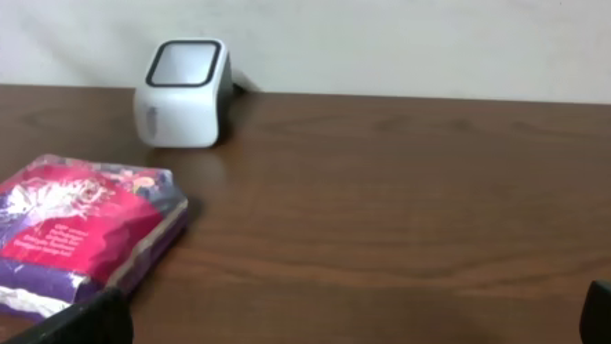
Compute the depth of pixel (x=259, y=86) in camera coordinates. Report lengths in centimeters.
approximately 62.1 centimeters
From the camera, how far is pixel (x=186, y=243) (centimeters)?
approximately 36.8 centimeters
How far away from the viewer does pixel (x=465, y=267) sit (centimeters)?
approximately 32.6 centimeters
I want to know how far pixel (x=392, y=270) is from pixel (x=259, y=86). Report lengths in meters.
approximately 0.371 meters
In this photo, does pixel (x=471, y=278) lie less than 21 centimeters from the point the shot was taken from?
no
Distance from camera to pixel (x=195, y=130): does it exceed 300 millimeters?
yes
